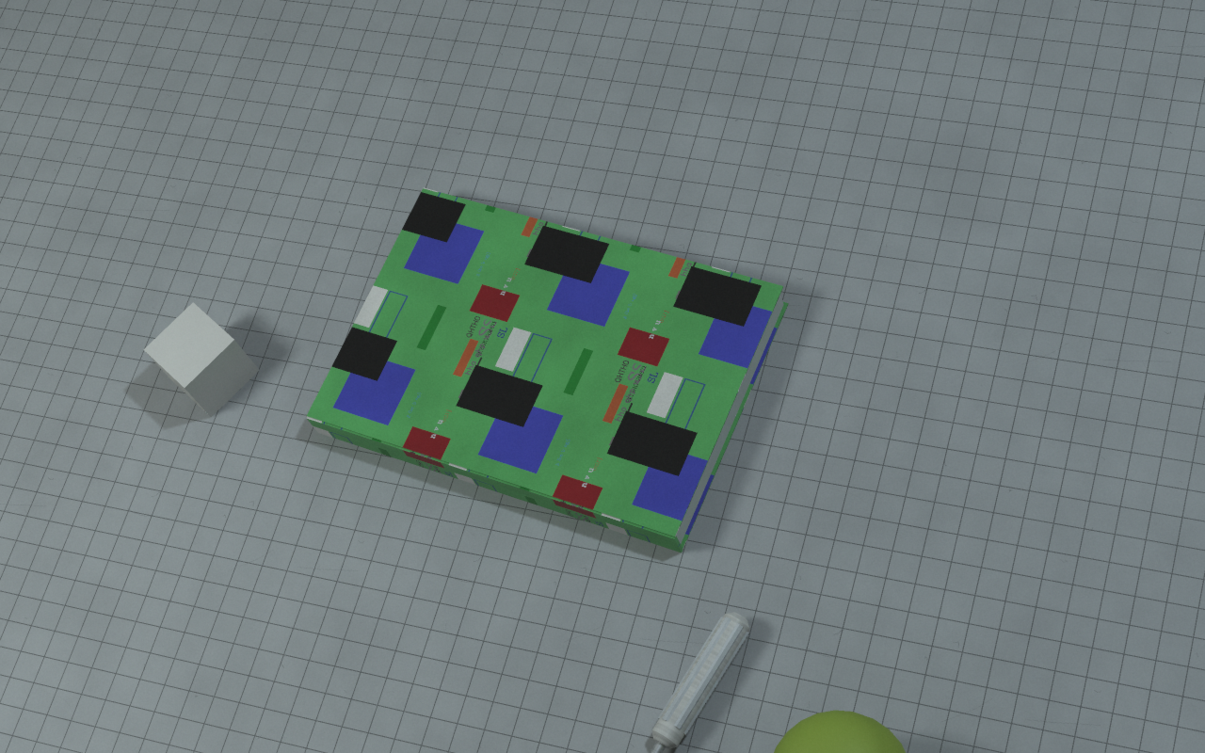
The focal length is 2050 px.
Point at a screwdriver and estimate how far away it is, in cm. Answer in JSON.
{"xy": [699, 681], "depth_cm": 100.6}
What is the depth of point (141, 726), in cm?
107.8
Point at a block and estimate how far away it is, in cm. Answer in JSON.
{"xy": [201, 360], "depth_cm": 112.6}
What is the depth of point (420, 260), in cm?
114.5
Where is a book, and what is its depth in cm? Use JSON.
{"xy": [552, 365], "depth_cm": 109.7}
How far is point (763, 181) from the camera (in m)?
1.143
